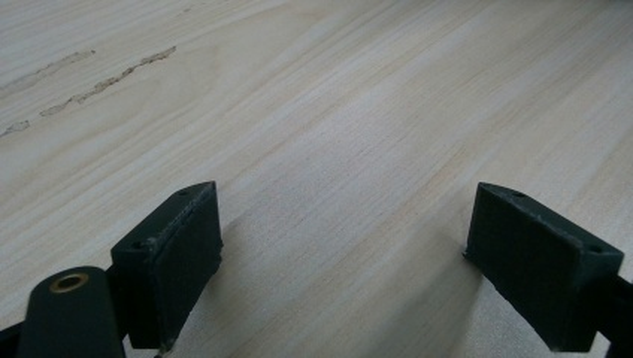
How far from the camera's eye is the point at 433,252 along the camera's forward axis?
0.109 metres

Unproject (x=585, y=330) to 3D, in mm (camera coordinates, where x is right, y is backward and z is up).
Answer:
(53, -63, -30)

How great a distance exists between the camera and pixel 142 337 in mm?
63

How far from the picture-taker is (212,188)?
0.087 metres

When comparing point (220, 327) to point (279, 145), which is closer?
point (220, 327)

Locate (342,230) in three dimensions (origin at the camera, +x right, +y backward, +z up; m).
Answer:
(0.009, -0.113, -0.018)

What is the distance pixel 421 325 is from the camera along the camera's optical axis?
0.325ft

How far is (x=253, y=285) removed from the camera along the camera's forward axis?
0.104 metres

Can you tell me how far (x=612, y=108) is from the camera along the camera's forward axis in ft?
0.450

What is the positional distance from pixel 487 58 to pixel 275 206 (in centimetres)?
11.9

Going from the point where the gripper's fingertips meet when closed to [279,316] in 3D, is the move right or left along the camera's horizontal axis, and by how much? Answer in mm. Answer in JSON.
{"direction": "left", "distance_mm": 21}

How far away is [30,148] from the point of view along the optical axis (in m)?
0.126

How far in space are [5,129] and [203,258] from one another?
117 millimetres

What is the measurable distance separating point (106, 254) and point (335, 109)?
9.9 centimetres

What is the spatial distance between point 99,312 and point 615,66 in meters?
0.210

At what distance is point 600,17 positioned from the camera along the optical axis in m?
0.163

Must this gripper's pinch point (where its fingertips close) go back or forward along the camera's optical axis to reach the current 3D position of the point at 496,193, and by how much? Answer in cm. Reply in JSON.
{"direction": "back", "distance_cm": 3.2}

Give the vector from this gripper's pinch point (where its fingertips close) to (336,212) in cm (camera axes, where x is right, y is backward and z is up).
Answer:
(-0.3, -0.2, -0.4)

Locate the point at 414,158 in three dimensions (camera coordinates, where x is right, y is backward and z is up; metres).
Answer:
(0.038, -0.125, 0.008)

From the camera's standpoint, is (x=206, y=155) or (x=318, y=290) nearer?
(x=318, y=290)

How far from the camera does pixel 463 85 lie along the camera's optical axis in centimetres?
14.2

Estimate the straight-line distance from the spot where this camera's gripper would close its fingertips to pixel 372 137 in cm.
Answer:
3.1

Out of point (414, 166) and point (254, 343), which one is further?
point (414, 166)

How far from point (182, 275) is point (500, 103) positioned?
0.453ft

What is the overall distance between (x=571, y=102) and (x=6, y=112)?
0.783 feet
